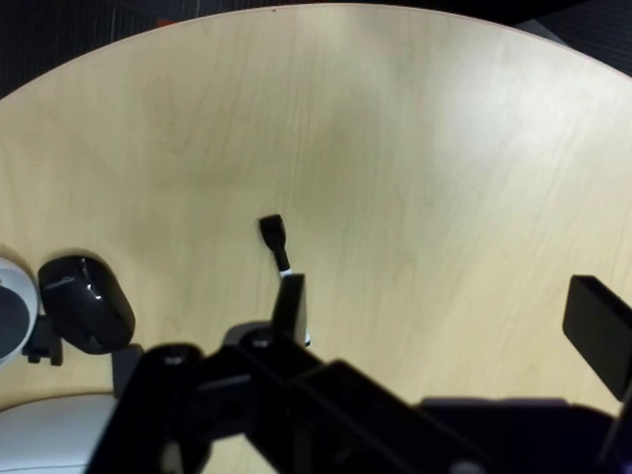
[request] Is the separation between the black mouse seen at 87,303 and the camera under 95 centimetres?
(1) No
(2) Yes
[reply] 2
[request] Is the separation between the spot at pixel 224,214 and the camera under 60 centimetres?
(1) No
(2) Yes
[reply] 2
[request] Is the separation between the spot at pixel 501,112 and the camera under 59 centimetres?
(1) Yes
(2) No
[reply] 1
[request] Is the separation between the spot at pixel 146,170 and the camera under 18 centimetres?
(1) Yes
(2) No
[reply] 2
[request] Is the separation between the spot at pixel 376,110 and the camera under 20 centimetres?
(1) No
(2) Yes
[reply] 1
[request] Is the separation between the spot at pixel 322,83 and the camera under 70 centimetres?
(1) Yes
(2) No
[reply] 1
